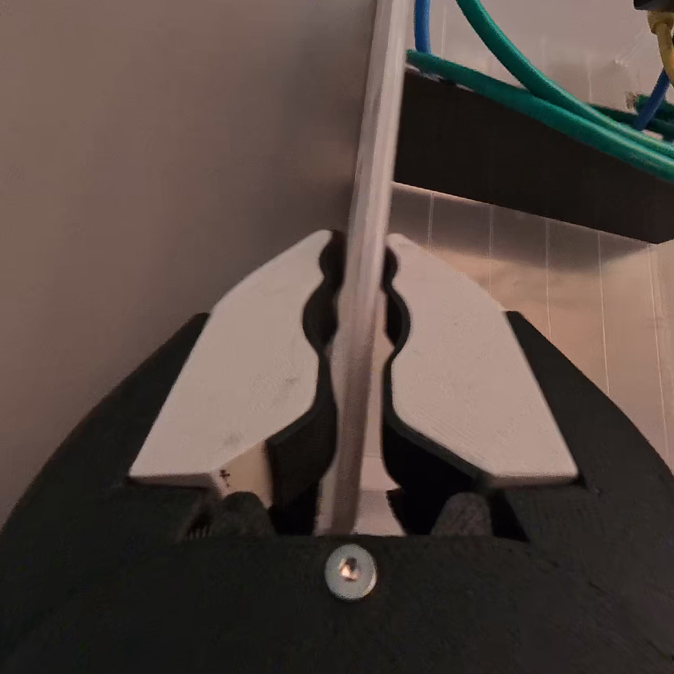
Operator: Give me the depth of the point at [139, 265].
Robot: 18.8 cm.
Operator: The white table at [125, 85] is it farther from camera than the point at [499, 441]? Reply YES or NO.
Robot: YES.
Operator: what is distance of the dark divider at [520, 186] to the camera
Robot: 19.8 cm.
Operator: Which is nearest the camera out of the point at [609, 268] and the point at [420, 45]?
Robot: The point at [420, 45].
